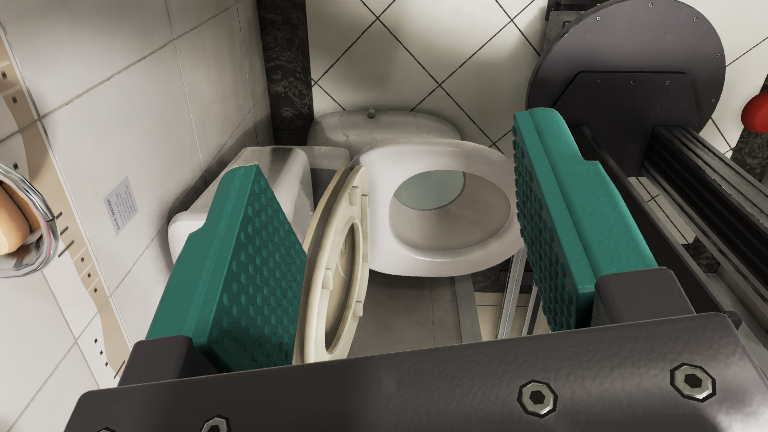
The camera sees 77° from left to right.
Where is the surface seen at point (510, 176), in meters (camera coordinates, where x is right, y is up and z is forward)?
(0.281, 0.088, 1.066)

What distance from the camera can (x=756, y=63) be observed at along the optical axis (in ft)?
4.231

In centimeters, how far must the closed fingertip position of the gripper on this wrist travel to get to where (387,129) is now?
120.1

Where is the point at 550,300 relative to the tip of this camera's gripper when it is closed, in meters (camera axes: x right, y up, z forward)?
(0.032, -0.024, -0.028)

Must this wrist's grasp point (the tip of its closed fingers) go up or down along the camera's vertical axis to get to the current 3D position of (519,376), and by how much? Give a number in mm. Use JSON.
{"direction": "down", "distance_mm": 27}

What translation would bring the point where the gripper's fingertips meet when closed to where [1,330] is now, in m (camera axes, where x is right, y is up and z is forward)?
(-0.376, -0.118, 0.336)

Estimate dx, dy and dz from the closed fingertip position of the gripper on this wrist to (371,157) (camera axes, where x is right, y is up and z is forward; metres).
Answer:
(-0.031, 0.122, 0.924)

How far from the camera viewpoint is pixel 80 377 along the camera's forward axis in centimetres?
58.8

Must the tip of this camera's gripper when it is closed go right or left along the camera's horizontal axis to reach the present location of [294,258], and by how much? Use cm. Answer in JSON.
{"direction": "left", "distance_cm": 2.9}

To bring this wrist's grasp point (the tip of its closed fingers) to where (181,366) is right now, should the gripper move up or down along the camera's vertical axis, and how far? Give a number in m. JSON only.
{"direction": "down", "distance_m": 0.032}

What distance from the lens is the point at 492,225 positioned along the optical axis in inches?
48.68

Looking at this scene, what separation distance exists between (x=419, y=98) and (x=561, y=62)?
424mm

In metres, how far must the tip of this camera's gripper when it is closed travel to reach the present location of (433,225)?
1.183

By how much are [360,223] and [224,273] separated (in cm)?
91.1

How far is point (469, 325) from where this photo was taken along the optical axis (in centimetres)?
145.1

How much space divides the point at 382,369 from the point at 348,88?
53.64 inches

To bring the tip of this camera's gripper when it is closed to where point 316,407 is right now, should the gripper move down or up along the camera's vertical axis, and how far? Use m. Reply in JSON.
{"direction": "down", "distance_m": 0.032}

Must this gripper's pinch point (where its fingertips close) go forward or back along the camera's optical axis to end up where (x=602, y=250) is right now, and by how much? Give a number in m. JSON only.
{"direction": "back", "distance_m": 0.052}

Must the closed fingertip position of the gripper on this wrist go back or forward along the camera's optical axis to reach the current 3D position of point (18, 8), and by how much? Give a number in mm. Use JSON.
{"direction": "forward", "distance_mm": 346}

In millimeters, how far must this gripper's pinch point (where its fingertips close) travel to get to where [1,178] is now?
318
